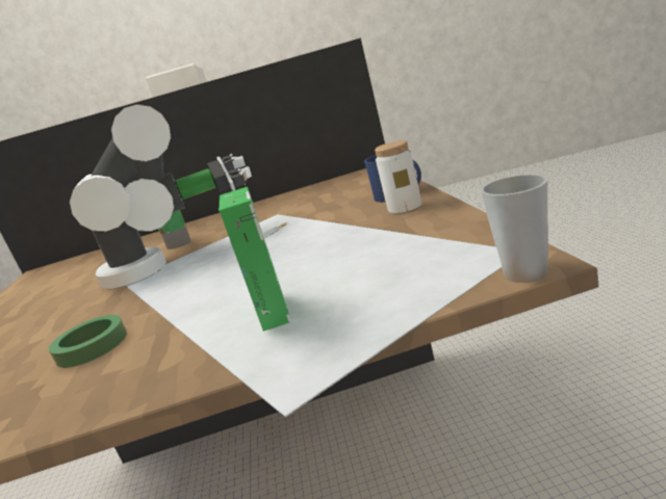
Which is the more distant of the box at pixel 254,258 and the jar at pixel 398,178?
The jar.
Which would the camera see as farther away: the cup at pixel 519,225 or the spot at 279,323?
The spot at 279,323.
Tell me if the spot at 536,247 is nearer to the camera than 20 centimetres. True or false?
False.
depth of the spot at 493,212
About 53.8 centimetres.
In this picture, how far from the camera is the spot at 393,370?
About 160.6 centimetres.
